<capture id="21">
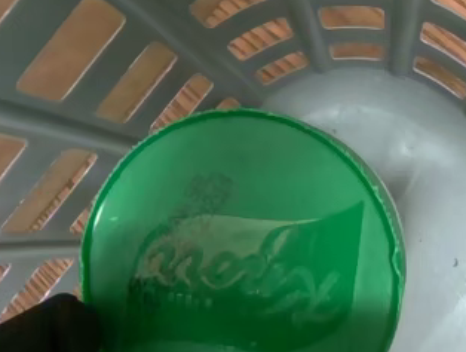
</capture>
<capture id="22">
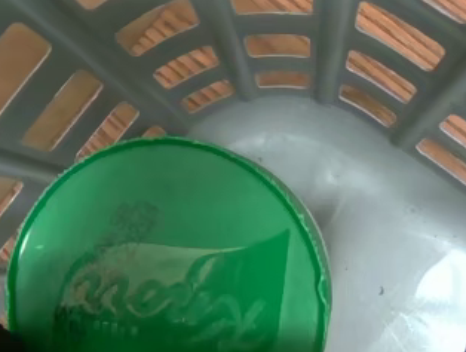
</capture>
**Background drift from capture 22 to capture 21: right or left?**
right

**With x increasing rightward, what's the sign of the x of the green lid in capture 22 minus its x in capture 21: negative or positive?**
negative

